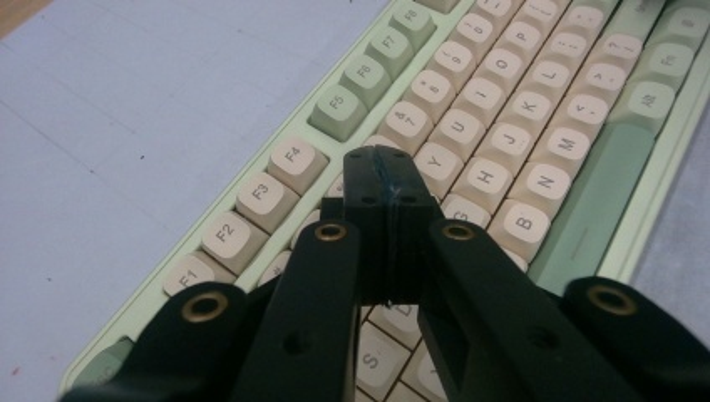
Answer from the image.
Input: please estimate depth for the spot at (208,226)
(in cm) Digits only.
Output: 12.7
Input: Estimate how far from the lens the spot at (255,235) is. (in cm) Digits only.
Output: 12.9
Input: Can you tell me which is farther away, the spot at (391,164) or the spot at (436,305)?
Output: spot at (391,164)
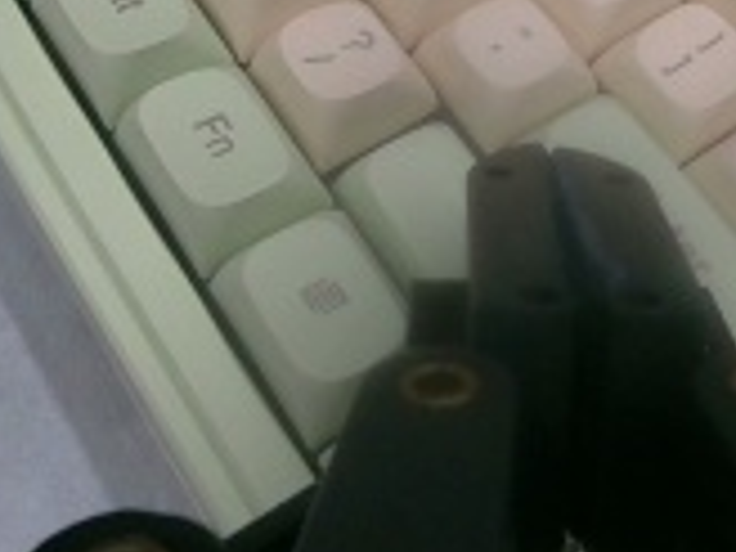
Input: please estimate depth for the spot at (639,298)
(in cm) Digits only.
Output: 7.6
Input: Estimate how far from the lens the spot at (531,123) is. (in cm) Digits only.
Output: 11.7
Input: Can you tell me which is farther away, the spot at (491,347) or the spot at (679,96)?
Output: spot at (679,96)
